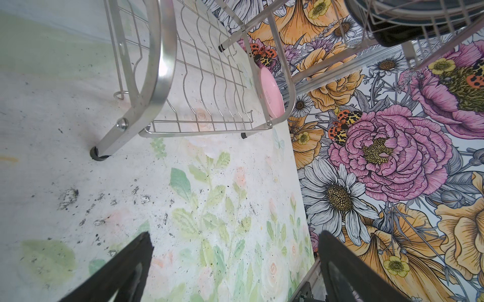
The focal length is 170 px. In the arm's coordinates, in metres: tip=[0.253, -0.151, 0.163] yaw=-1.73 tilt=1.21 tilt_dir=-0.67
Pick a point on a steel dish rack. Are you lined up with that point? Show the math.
Steel dish rack: at (197, 64)
Spot straight below the gripper: (117, 243)
Offset right in the picture: about 0.062 m
Offset up in the picture: about 0.311 m
Picture right, in the arm's axes = (cos(yaw), sin(yaw)) = (cos(-1.73), sin(-1.73)) = (-0.159, -0.987)
Picture up, in the arm's axes = (-sin(yaw), cos(yaw)) = (0.987, -0.159)
Move = offset right * picture right + offset up * picture up = 0.062 * (-0.159, -0.987) + 0.311 * (0.987, -0.159) = (0.297, -0.111) m
Target = tip + move = (0.253, -0.151) + (0.297, -0.111) = (0.550, -0.262) m
Distance to move = sqrt(0.297^2 + (-0.111)^2) = 0.317 m
Lined up (within 0.02 m)? 0.317 >= 0.02, so no
